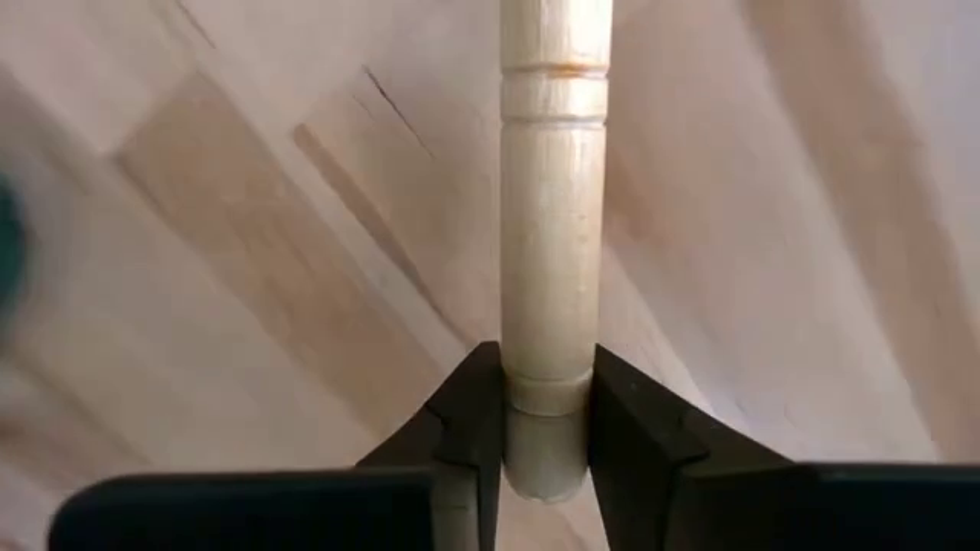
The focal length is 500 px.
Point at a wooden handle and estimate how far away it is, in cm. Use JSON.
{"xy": [556, 31], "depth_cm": 6.9}
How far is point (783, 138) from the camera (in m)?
0.10
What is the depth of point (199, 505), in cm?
3.4
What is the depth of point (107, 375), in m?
0.15
